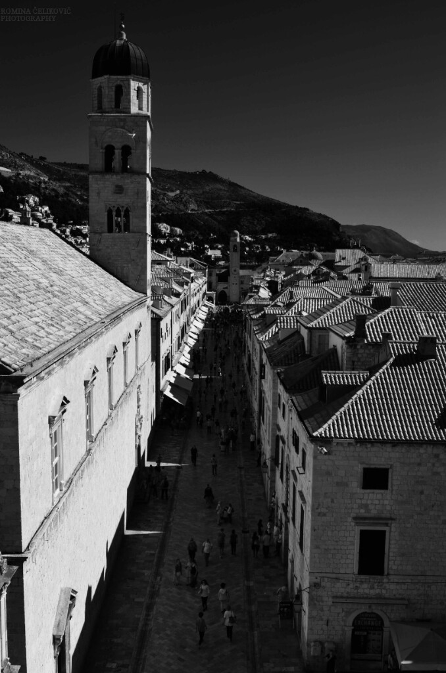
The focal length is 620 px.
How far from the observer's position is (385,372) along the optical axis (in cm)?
1973

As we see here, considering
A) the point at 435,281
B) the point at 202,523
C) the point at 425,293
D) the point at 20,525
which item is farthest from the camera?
the point at 435,281

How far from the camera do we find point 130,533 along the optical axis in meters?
28.4

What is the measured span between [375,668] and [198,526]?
12.0m

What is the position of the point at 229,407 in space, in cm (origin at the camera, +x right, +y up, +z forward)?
(57, -584, 5088)

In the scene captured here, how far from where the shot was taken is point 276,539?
26.7 meters

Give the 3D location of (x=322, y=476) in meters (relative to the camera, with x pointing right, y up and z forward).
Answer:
(2.87, -4.05, 17.86)

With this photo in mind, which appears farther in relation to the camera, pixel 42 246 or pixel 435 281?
pixel 435 281

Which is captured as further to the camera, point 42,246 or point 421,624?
point 42,246

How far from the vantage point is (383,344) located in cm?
2264

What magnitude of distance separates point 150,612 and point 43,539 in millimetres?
9193

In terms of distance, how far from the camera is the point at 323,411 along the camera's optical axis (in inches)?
769

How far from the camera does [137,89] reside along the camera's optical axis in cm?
3575

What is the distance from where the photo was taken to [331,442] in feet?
58.0

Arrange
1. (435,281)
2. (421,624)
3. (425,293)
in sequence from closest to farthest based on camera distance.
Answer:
(421,624) < (425,293) < (435,281)

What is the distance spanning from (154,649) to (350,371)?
38.4 ft

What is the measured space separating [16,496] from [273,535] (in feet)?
53.7

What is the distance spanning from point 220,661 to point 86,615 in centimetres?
443

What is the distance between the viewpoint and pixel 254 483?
3428 cm

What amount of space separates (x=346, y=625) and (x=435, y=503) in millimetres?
4577

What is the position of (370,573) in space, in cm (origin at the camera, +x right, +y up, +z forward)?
(434, -700, 1817)

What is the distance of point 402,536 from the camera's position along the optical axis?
707 inches

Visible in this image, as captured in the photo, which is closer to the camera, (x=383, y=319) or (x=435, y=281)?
(x=383, y=319)
